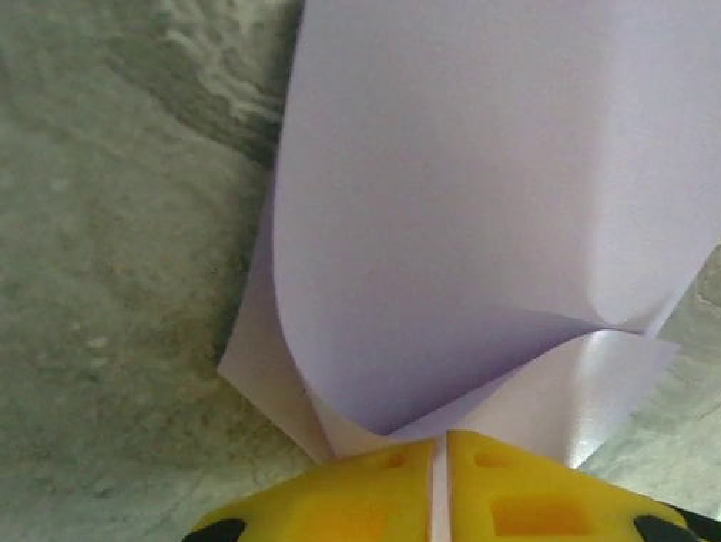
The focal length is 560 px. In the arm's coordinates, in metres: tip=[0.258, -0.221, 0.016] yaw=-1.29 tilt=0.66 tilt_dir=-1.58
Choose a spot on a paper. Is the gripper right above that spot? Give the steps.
Paper: pixel (543, 101)
Where the gripper would land: (424, 447)
Error right in the image ≈ 0.019 m
Error up in the image ≈ 0.057 m
Image right, in the arm's axes = (cos(yaw), sin(yaw)) = (cos(-1.29), sin(-1.29)) = (0.277, -0.961)
Image up, in the arm's axes = (-sin(yaw), cos(yaw)) = (0.961, 0.277)
Move = error right × image right + error up × image up = 0.019 × (0.277, -0.961) + 0.057 × (0.961, 0.277) = (0.060, -0.002) m
Goal = tip + move = (0.258, -0.221) + (0.060, -0.002) = (0.318, -0.223) m
Distance to move = √(0.060² + (-0.002)²) = 0.060 m
Lined up (within 0.02 m)? 0.060 ≥ 0.02, so no
